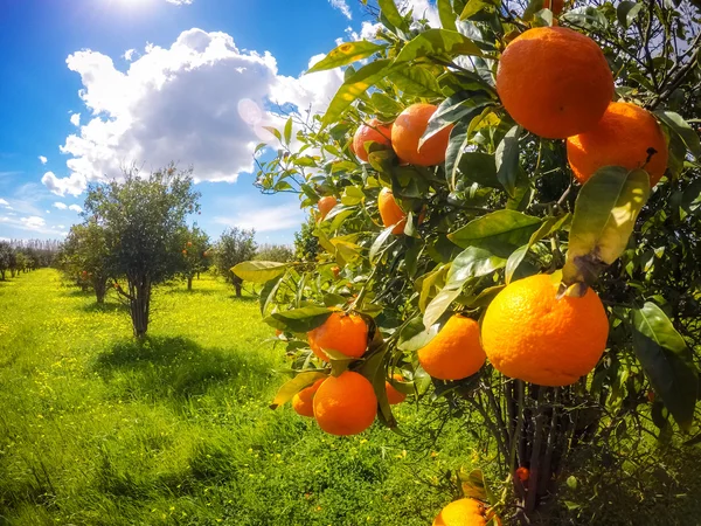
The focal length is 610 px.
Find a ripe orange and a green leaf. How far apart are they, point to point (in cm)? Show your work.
Ripe orange: at (543, 332), depth ≈ 39.1 cm
Green leaf: at (666, 362), depth ≈ 39.3 cm
Offset across the image ≈ 8.2 cm
Depth offset = 39.3 − 39.1 = 0.2 cm
Straight-line distance = √(offset across the image² + depth offset²) = √(8.2² + 0.2²) = 8.2 cm
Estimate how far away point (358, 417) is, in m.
0.475
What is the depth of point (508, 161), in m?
0.418
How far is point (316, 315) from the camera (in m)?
0.485
